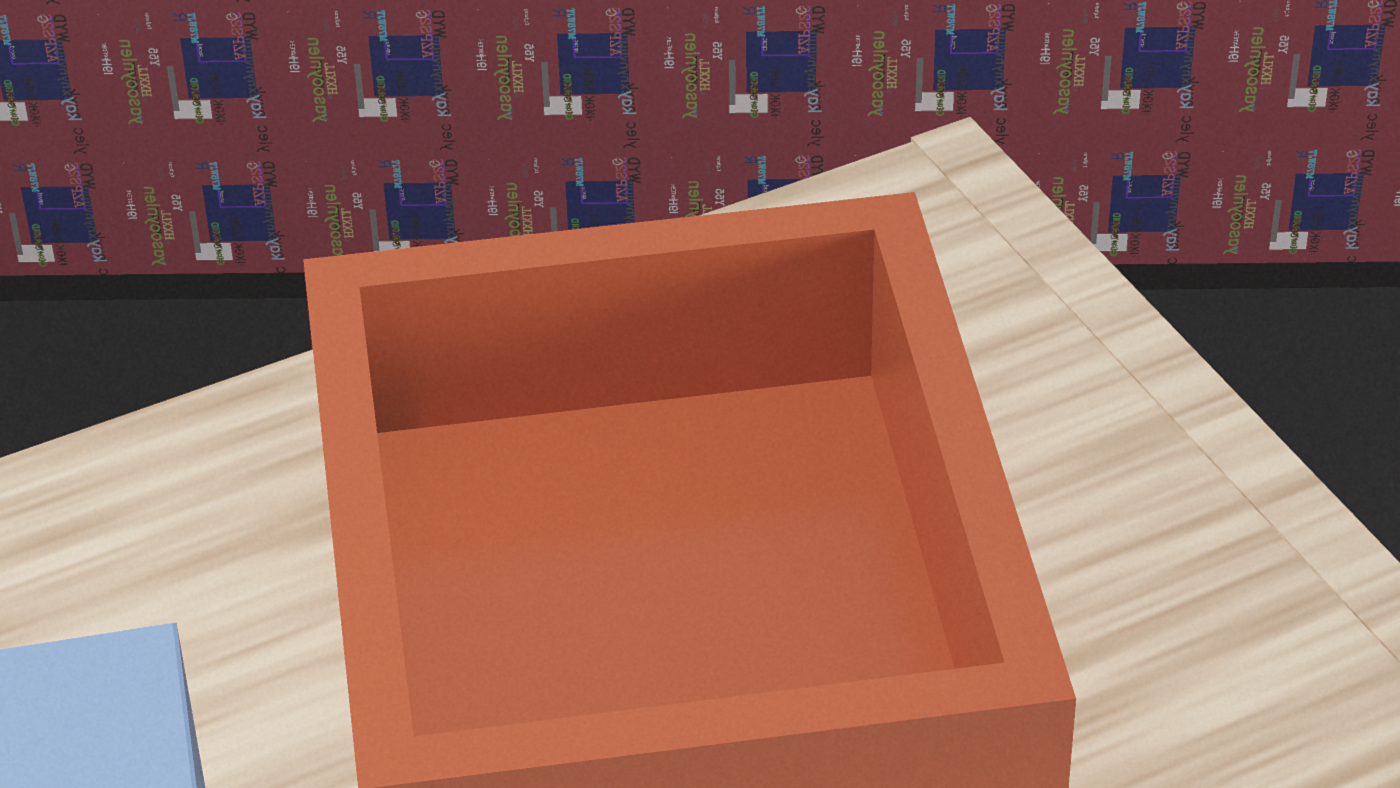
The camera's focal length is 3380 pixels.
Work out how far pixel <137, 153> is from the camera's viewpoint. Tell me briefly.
Around 104.7 centimeters.

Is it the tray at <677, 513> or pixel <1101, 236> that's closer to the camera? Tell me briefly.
The tray at <677, 513> sits closer.

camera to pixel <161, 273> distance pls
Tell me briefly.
Around 107.9 centimeters.

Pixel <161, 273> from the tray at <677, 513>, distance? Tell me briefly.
About 65.3 centimeters apart.

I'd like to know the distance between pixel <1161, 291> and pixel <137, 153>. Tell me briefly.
Somewhere around 41.7 centimeters.

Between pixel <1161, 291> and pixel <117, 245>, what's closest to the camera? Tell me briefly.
Pixel <117, 245>, it seems.

